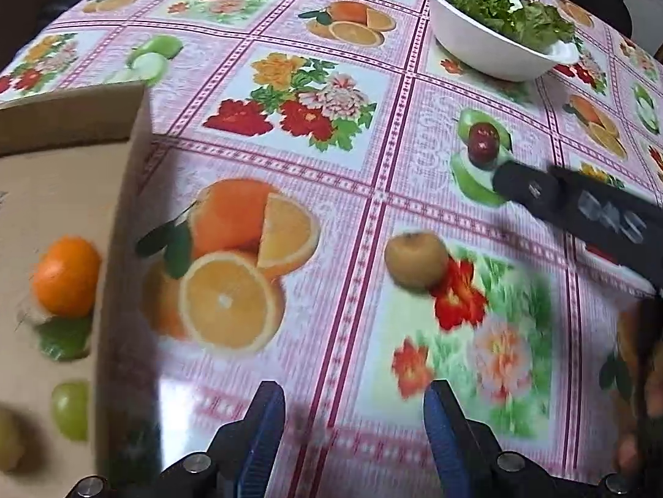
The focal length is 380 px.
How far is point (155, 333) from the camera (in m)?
0.142
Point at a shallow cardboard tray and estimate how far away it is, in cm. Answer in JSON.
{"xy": [40, 184], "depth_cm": 15.0}
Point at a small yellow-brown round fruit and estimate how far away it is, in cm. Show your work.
Location: (418, 257)
Edges: (386, 267), (448, 255)
Size in the image = sqrt((448 - 386)**2 + (267 - 255)**2) = 63 px
Actual size ~ 2.7 cm
Distance from the camera = focal length * actual size / size in the image = 380 * 2.7 / 63 = 16.3 cm
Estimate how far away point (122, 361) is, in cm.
13.3
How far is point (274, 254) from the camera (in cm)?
16.7
